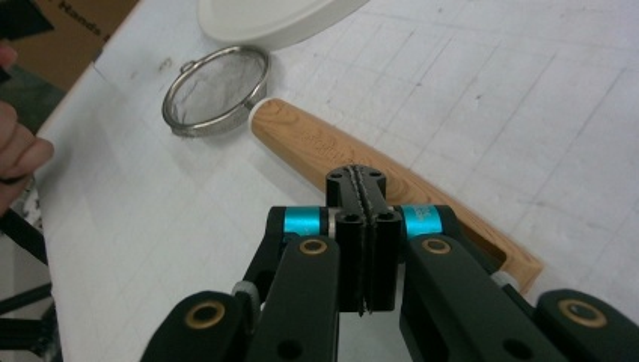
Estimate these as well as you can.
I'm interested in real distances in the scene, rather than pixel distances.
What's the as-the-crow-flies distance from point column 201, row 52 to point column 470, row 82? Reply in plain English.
Point column 201, row 52 and point column 470, row 82 sit about 20.7cm from each other.

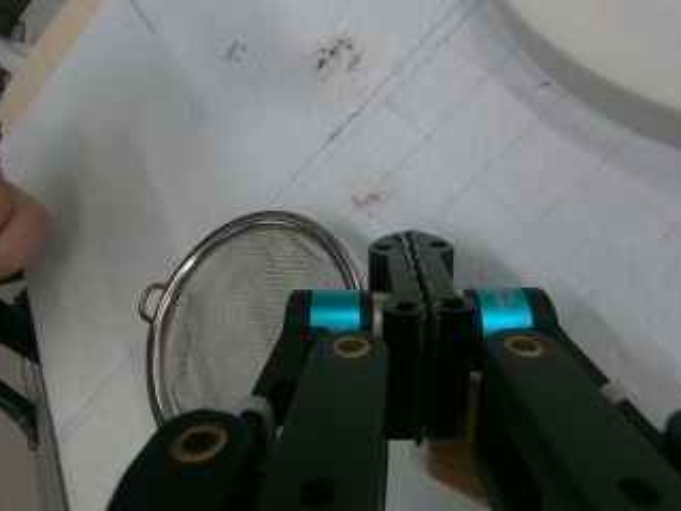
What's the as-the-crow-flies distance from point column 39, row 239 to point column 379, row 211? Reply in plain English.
Point column 39, row 239 and point column 379, row 211 sit about 13.5cm from each other.

